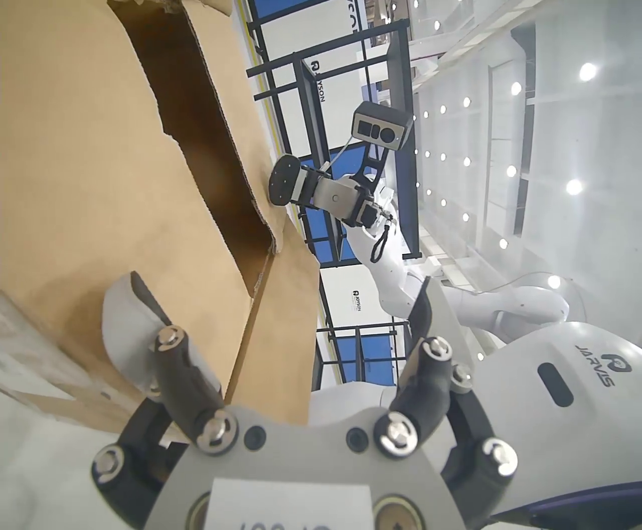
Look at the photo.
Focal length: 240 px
[request] Which is farther out, the surface at 539,488 or the surface at 101,280?
[reply] the surface at 539,488
[request] which one is more distant the surface at 506,213 or the surface at 348,313
[reply] the surface at 506,213
[request] ok so the surface at 272,309 and the surface at 516,206, which one is further away from the camera in this shot
[reply] the surface at 516,206
[request] i need the depth for the surface at 464,42
[reply] 3.70 metres
[request] The surface at 516,206 from the surface at 272,309, distance?
[reply] 5.67 metres
